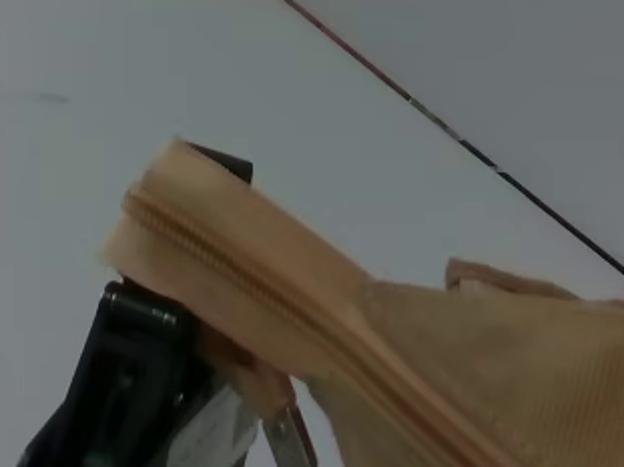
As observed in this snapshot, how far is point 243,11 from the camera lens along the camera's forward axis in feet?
2.790

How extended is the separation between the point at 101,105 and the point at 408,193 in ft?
0.735

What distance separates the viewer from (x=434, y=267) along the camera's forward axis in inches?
33.87

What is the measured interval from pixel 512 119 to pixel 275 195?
0.168 m

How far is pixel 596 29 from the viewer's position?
2.206 ft

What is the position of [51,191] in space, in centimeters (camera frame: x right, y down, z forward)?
(-17.4, -2.8, 80.3)

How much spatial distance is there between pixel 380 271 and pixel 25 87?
0.275m

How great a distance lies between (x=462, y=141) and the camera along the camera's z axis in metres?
0.874

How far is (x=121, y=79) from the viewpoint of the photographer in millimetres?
825

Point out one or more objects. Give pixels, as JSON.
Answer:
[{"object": "zipper", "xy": [394, 391]}]

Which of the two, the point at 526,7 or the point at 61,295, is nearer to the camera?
the point at 526,7

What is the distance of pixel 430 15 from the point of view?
2.512 ft

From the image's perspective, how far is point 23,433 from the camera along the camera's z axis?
30.56 inches

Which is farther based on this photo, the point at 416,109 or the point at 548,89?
the point at 416,109

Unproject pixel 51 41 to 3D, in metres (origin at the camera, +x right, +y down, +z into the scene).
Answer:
(-0.178, -0.132, 0.817)

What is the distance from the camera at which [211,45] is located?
2.764ft

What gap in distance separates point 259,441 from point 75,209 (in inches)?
7.80

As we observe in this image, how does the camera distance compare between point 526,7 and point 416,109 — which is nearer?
point 526,7
